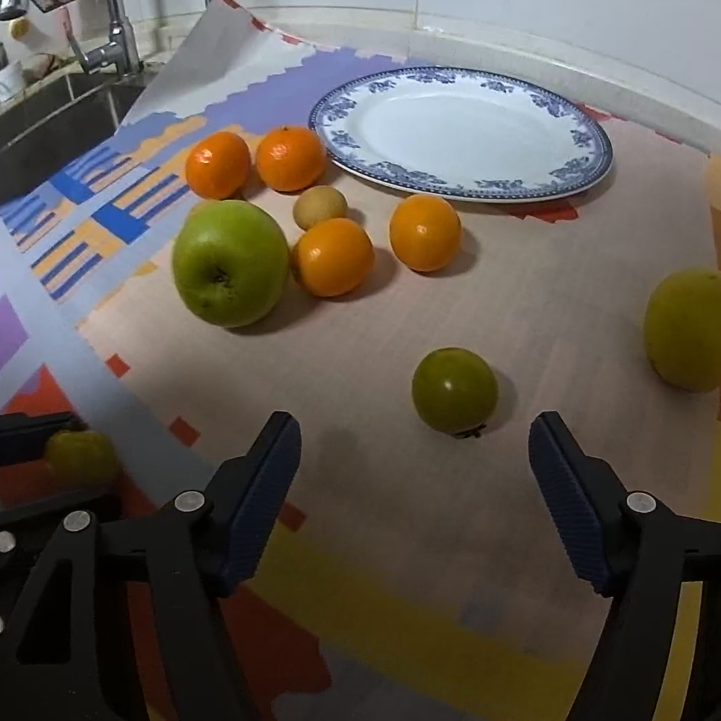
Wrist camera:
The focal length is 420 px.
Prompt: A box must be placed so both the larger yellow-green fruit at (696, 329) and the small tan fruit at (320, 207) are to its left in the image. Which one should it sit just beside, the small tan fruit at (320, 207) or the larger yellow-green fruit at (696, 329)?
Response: the larger yellow-green fruit

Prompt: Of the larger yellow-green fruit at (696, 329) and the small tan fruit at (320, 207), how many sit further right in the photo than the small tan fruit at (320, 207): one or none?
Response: one

